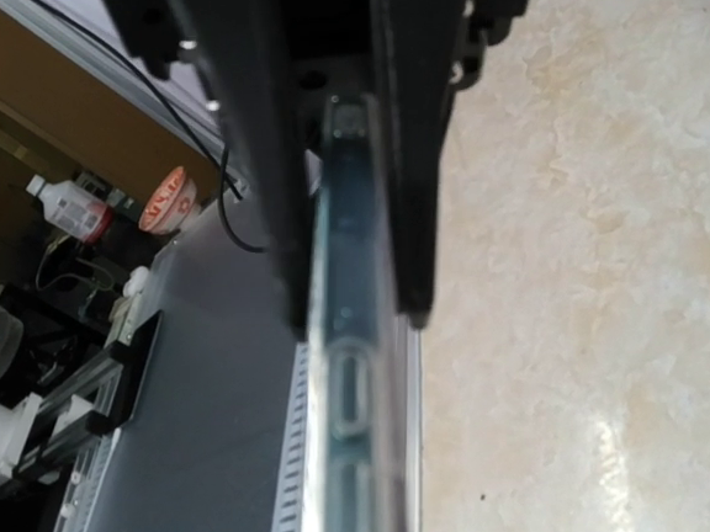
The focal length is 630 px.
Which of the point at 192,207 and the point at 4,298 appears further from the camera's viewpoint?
the point at 4,298

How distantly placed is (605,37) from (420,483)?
34.1 centimetres

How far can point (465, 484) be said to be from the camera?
0.319 m

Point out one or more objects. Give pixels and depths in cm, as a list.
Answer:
- table [595, 280]: 32.8 cm
- case [349, 403]: 6.5 cm

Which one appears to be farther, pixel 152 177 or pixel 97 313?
pixel 97 313

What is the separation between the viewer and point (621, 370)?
287mm

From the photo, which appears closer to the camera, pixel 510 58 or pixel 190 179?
pixel 510 58

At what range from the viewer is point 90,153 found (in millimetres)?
1596

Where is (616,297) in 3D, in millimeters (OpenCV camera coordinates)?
(136, 16, 312)

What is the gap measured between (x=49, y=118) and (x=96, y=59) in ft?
3.061

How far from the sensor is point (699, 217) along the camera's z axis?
0.975 ft

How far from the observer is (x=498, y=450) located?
31.6cm

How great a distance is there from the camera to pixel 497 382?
1.125 ft

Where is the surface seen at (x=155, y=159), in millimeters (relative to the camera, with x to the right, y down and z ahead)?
(-539, -290, 1647)

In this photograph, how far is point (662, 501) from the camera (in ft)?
0.778

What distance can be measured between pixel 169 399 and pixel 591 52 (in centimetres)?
52.7

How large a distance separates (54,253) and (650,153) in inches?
134.24

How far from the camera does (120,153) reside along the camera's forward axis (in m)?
1.616
